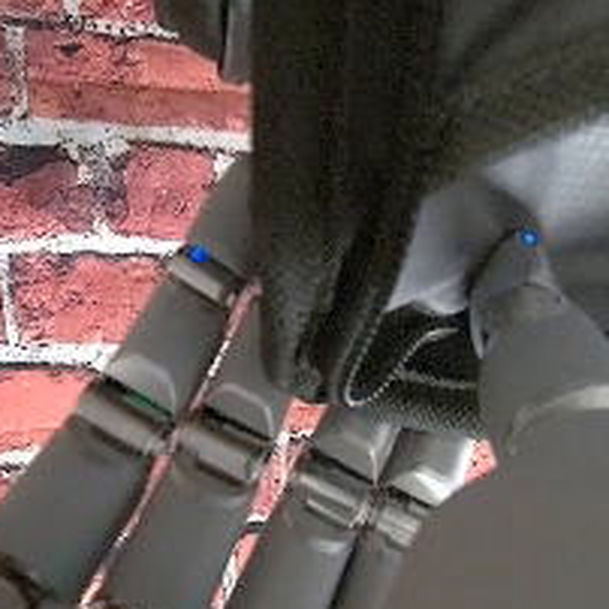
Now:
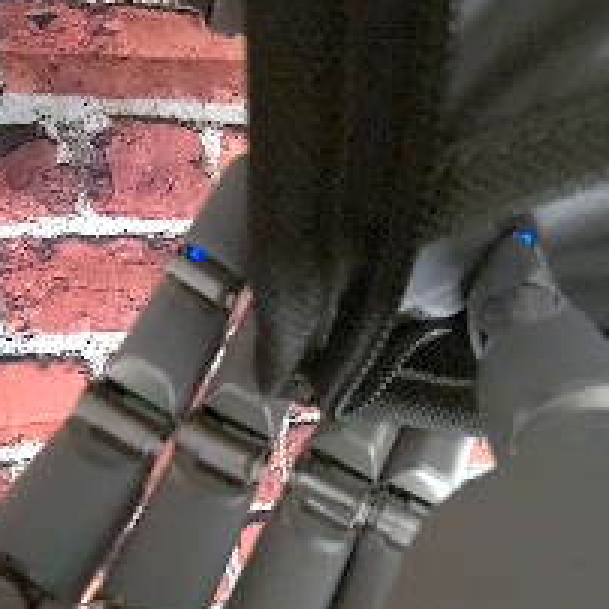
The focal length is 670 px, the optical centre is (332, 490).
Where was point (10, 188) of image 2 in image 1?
[31, 206]
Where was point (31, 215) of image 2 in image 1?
[50, 231]
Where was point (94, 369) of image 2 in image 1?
[99, 373]
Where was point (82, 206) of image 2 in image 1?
[99, 225]
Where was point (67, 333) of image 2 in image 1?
[79, 344]
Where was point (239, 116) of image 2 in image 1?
[251, 144]
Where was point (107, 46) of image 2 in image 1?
[128, 76]
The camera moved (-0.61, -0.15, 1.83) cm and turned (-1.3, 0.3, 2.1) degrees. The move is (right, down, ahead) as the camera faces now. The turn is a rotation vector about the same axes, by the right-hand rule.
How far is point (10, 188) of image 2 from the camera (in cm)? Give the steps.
In image 1: (31, 206)
Lens distortion: small, but non-square pixels can throw off triangulation
Depth ~ 42.9 cm
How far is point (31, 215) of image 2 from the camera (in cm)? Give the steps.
In image 1: (50, 231)
Lens distortion: small, but non-square pixels can throw off triangulation
Depth ~ 43.7 cm
